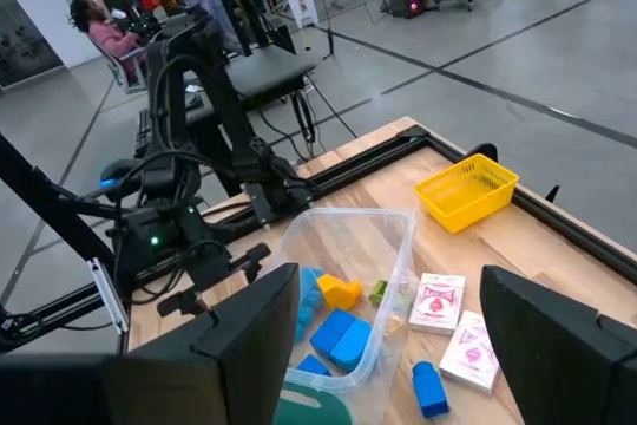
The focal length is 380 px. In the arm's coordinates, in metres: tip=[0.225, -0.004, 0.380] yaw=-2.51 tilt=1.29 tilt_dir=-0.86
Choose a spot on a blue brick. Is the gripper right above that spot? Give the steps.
Blue brick: at (427, 383)
Going straight down, the gripper lands: below the image
Offset right in the image ≈ -0.028 m
Offset up in the image ≈ 0.165 m
Image right, in the arm's axes = (cos(yaw), sin(yaw)) = (cos(-2.51), sin(-2.51)) = (-0.807, -0.590)
Image up, in the arm's axes = (-sin(yaw), cos(yaw)) = (0.590, -0.807)
Move = offset right × image right + offset up × image up = -0.028 × (-0.807, -0.590) + 0.165 × (0.590, -0.807) = (0.120, -0.117) m
Target = tip + move = (0.225, -0.004) + (0.120, -0.117) = (0.345, -0.121) m
Distance to move = √(0.120² + (-0.117)²) = 0.168 m
Lined up (within 0.02 m)? 0.168 ≥ 0.02, so no
